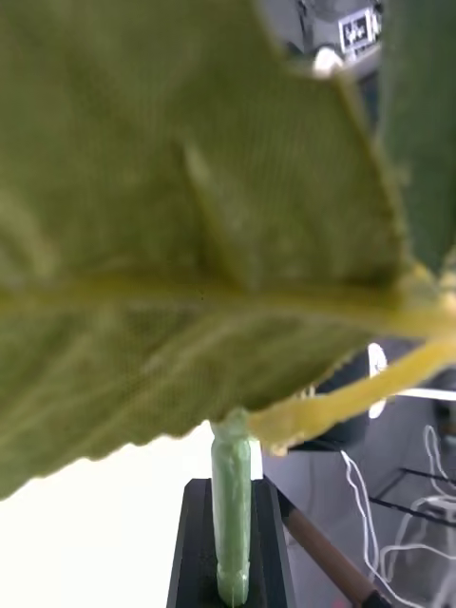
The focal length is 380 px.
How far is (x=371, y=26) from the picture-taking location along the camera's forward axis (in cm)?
103.7

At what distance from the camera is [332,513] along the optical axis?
2010 millimetres

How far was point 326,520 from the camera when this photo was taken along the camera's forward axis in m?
1.965

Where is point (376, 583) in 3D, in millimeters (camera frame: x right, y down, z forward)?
(928, 1687, 2234)

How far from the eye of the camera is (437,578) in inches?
108.28

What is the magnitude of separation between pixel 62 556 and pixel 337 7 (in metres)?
1.616

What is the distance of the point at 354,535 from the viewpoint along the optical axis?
84.25 inches

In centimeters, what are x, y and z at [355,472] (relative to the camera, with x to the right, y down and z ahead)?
(78.2, 98.9, 218.9)

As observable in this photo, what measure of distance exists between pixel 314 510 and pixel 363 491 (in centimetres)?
51.5

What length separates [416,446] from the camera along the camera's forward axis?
2.864 meters

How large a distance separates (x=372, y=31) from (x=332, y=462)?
75.52 inches

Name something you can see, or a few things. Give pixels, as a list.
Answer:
- pale green plastic stem (232, 493)
- large green leaf (171, 210)

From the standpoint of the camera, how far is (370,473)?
232.4 cm

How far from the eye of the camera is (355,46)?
3.484 feet

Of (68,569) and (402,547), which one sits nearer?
(68,569)

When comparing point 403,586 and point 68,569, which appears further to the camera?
point 403,586

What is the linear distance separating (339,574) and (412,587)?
103.29 inches
